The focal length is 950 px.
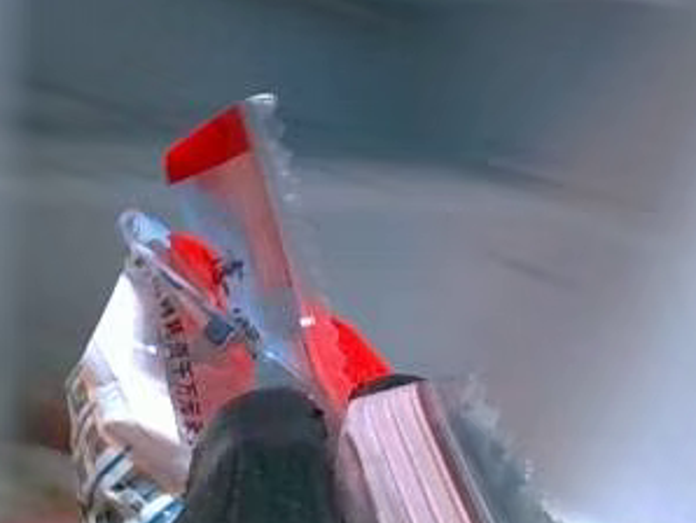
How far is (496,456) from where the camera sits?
0.070m

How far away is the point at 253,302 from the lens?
108 millimetres

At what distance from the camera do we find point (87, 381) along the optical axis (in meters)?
0.123

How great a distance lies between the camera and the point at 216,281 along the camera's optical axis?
113 mm

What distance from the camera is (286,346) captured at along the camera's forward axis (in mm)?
104

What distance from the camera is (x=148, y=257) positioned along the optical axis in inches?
4.74

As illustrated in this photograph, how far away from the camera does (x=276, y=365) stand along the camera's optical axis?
0.104 meters

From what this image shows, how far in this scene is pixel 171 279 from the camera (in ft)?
0.388

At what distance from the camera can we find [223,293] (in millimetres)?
112

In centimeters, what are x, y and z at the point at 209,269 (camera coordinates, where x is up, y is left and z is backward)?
(-0.1, 1.7, -11.4)
